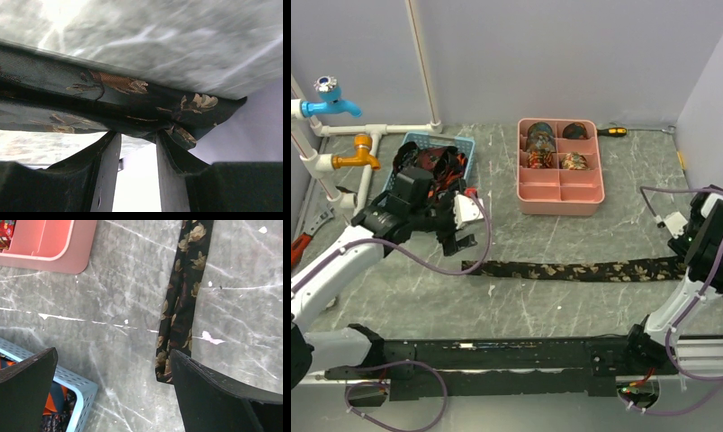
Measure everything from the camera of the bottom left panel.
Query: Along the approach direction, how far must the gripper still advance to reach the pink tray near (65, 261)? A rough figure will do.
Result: 19 centimeters.
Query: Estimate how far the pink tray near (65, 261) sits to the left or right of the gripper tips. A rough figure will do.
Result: 8 centimeters to the left.
